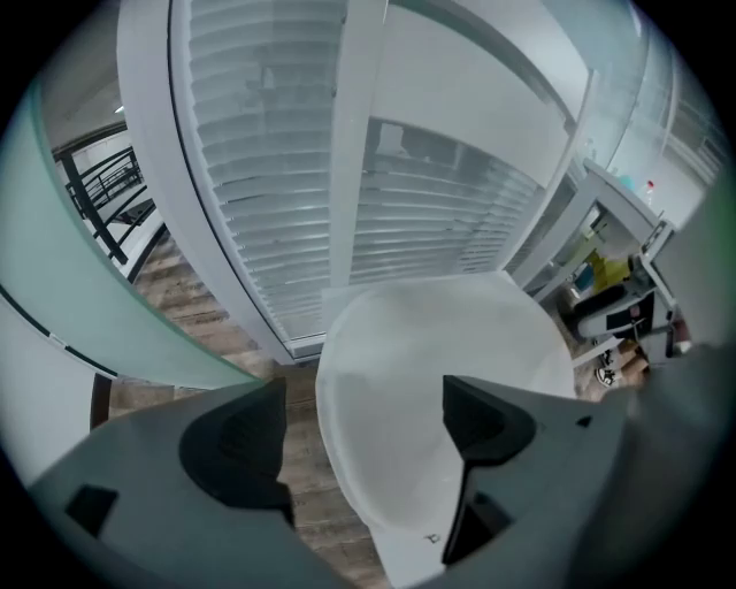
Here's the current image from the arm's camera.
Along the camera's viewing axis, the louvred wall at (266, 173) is 0.155 metres out.
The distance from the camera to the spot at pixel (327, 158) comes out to 0.168 metres.
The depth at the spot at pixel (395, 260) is 0.349 metres.
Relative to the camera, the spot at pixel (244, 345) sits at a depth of 0.608 metres.
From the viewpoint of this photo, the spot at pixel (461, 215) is 0.305 metres away.
